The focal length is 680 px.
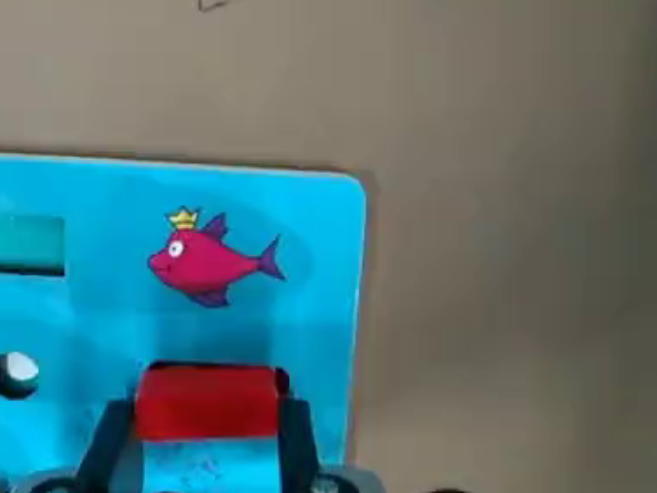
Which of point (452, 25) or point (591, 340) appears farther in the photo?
point (591, 340)

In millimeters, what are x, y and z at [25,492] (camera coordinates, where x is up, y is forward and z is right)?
(-41, 111, -51)

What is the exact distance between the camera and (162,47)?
0.144 metres

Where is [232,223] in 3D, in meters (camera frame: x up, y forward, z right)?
(0.005, 0.152, -0.022)

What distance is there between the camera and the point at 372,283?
16.4 cm

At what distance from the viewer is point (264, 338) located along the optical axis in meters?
0.161

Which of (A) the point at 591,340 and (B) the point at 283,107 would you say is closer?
(B) the point at 283,107

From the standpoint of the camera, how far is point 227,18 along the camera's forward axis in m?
0.144

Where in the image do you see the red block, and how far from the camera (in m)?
(206, 401), 0.149 m

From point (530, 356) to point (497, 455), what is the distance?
2.8 cm

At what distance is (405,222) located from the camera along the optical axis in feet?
0.527

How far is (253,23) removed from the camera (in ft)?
0.474

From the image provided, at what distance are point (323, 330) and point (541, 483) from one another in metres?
0.072

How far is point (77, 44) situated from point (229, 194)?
4.7 cm

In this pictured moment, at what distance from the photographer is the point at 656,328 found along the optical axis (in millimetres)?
175

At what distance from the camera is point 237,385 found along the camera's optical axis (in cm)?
15.3

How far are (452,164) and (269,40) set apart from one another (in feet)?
0.165
